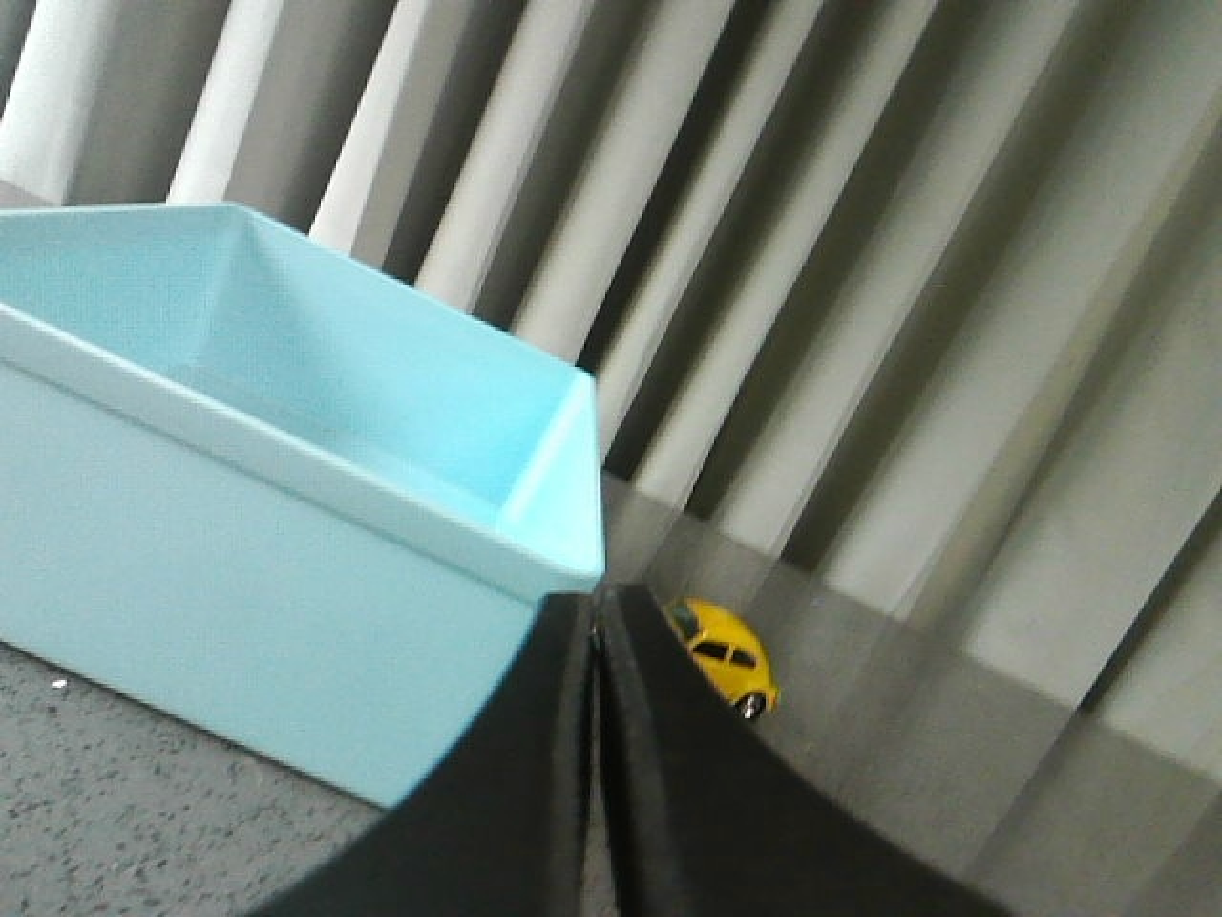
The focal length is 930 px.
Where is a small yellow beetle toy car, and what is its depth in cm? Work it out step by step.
Position in the image: (715, 635)
Opposite edges: (685, 598), (772, 707)
Span in pixels = sqrt((772 - 685)**2 + (707 - 598)**2) = 139 px
Physical span ~ 7.3 cm
Distance = focal length * physical span / span in pixels = 930 * 7.3 / 139 = 48.8 cm
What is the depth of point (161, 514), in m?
0.278
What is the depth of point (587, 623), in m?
0.107
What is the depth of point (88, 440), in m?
0.272
